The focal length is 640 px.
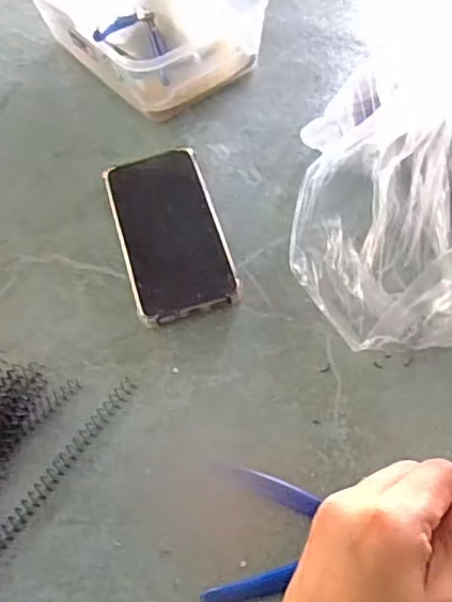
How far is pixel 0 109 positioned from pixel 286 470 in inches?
19.34

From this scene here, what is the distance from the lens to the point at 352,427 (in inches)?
16.72

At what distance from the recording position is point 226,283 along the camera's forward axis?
0.50 m

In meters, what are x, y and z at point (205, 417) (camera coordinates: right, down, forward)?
(-0.014, 0.082, 0.444)

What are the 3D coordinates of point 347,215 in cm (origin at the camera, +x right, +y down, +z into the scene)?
(9.9, -6.8, 52.0)

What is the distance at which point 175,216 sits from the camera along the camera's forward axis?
1.785 feet

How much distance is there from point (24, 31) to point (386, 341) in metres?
0.57

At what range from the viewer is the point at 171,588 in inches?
14.96

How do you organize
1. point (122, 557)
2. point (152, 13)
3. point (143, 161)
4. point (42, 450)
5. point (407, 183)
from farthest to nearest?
point (152, 13)
point (143, 161)
point (407, 183)
point (42, 450)
point (122, 557)

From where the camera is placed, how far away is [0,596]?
39.1 centimetres

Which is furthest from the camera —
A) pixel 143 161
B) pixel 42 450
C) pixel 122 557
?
pixel 143 161

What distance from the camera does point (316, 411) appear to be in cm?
43.6

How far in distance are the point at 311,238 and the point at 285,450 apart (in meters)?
0.17

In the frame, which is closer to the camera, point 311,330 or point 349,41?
point 311,330

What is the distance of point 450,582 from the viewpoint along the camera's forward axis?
0.23 metres

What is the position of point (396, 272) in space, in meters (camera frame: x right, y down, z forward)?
(0.130, -0.021, 0.483)

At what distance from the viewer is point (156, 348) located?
19.04 inches

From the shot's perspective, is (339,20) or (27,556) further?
(339,20)

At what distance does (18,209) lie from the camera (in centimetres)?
59.1

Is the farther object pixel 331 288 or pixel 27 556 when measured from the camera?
pixel 331 288

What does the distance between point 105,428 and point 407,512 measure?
26.8 cm

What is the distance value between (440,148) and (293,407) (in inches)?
8.82

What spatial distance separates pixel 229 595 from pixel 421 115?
374 millimetres
